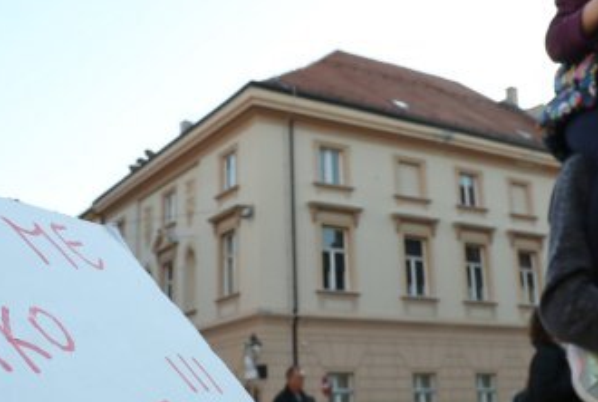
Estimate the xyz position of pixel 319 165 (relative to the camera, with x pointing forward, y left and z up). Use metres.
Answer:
(19.74, -0.48, 0.85)

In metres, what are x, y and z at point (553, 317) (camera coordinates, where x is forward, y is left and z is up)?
(1.57, -0.51, -0.24)

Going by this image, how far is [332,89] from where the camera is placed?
72.7ft

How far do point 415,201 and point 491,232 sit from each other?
2648mm

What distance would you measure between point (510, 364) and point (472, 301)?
206cm

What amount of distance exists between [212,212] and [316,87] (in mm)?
4769

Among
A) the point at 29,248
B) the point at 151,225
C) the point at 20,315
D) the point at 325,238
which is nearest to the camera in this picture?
the point at 20,315

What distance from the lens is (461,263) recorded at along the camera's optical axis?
20860 millimetres

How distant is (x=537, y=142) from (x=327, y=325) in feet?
34.1

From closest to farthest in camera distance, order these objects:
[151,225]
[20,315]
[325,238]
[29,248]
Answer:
[20,315] → [29,248] → [325,238] → [151,225]

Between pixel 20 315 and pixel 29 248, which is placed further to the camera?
pixel 29 248

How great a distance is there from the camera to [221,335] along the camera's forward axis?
18492mm

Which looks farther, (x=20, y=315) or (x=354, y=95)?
(x=354, y=95)

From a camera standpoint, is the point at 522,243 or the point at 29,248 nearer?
the point at 29,248

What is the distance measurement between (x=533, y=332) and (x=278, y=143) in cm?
1477

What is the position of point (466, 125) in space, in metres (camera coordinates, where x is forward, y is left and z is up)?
(24.32, -5.06, 2.21)

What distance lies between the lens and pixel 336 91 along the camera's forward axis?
22.1 metres

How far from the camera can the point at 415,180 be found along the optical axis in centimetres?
2125

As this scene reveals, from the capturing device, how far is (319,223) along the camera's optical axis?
19.1m

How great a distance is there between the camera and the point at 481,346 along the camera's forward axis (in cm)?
2034

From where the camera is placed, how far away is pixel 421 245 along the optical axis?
20573 mm

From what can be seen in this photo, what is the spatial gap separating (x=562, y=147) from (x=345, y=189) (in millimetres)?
17853

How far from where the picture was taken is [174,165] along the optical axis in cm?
2199
